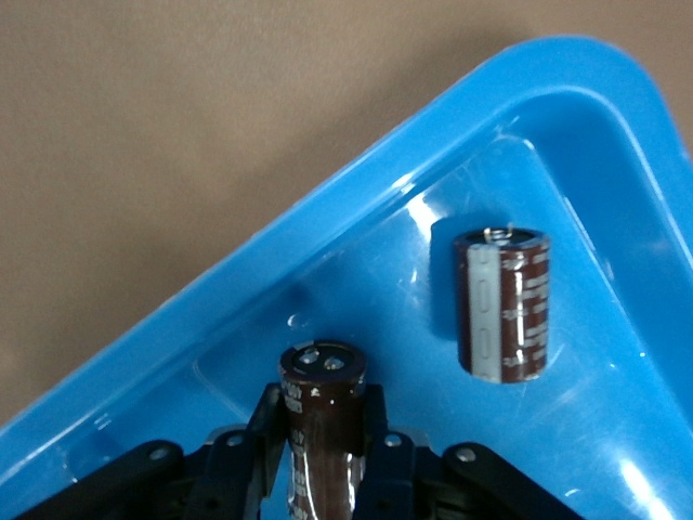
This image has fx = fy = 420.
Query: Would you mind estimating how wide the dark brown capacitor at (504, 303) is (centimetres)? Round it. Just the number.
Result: 3
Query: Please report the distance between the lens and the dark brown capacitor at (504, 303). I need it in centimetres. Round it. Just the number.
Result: 12
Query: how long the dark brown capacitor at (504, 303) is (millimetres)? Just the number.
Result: 49
